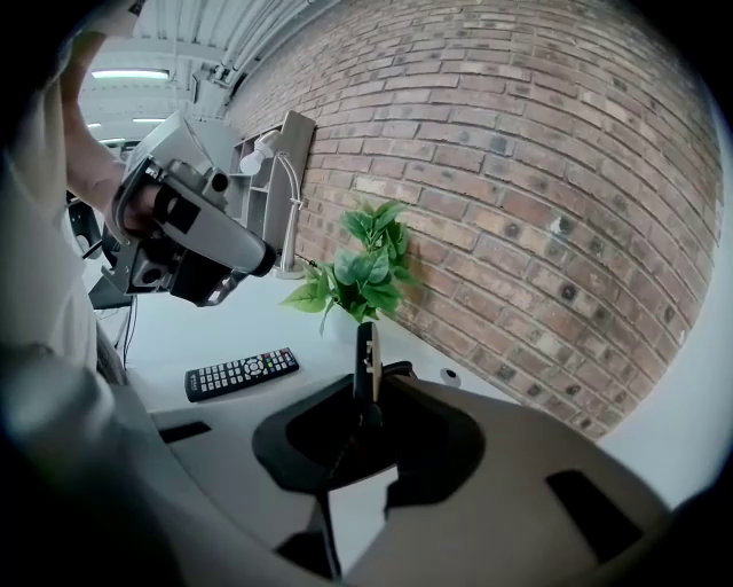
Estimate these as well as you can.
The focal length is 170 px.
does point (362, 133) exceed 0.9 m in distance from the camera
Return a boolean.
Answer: false
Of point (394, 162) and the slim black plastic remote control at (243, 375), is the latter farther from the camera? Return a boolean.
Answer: false
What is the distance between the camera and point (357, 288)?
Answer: about 0.332 m
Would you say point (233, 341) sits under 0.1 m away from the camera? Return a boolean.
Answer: false
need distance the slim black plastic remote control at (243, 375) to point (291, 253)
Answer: about 0.440 m
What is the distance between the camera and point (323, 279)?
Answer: about 0.302 m
